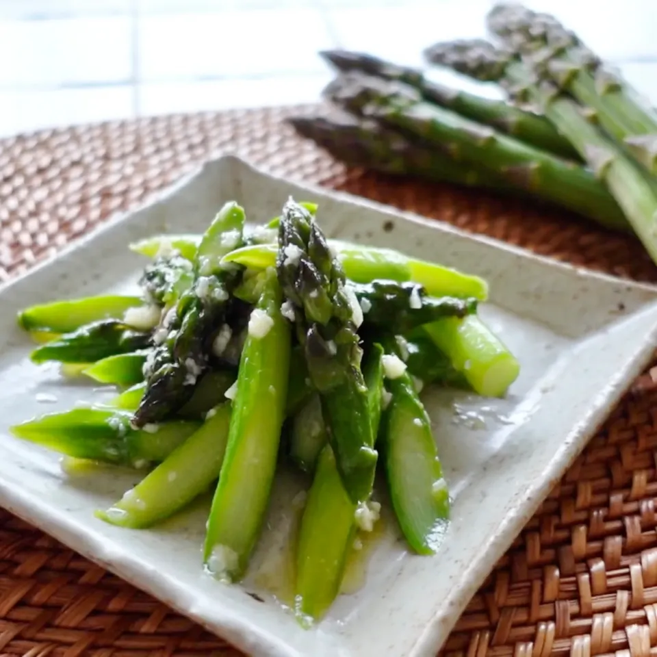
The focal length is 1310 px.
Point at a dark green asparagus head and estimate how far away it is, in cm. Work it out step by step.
Location: (317, 297)
Edge pixels: (290, 198), (339, 382)
Span in the image = √((339 - 290)² + (382 - 198)²) = 190 px
True span ≈ 4.1 cm
Distance from the camera = focal length × true span / span in the image = 1310 × 4.1 / 190 = 28.3 cm
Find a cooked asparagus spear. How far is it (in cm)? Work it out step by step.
Location: (250, 439)
Edge pixels: (225, 578), (274, 272)
Span in the image = √((274 - 225)² + (578 - 272)²) = 310 px
True span ≈ 6.5 cm
Distance from the camera = focal length × true span / span in the image = 1310 × 6.5 / 310 = 27.5 cm
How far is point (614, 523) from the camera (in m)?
0.284
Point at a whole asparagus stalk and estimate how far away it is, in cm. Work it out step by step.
Location: (477, 145)
Edge pixels: (335, 79), (621, 211)
Span in the image = √((621 - 335)² + (211 - 79)²) = 315 px
True span ≈ 9.9 cm
Distance from the camera = focal length × true span / span in the image = 1310 × 9.9 / 315 = 41.2 cm
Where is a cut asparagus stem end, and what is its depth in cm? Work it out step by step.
Location: (322, 540)
Edge pixels: (307, 625), (329, 446)
Span in the image = √((329 - 307)² + (625 - 446)²) = 180 px
True span ≈ 3.7 cm
Distance from the camera = focal length × true span / span in the image = 1310 × 3.7 / 180 = 26.9 cm
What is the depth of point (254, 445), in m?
0.271
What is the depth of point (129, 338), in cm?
31.5
